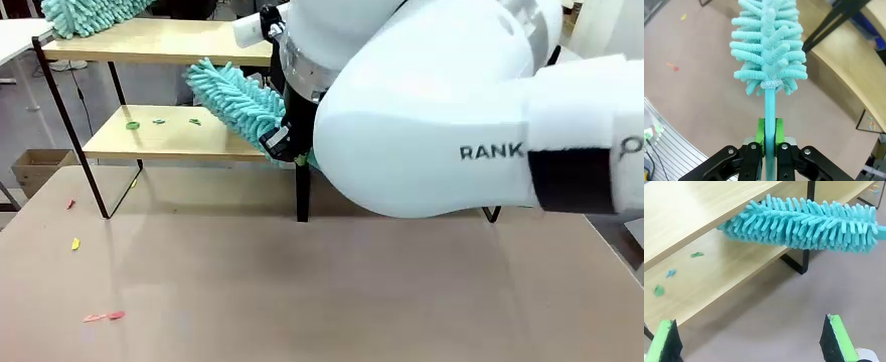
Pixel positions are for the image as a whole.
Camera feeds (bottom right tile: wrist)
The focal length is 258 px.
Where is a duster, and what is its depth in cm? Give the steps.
Location: (809, 224)
Edge pixels: (809, 249), (814, 202)
Apparent span = √((814 - 809)² + (249 - 202)²) = 47 px
True span ≈ 7.7 cm
Distance from the camera = focal length × true span / apparent span = 258 × 7.7 / 47 = 42.3 cm
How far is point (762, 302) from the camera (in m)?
0.665
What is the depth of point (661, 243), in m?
0.360
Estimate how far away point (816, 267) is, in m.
0.718
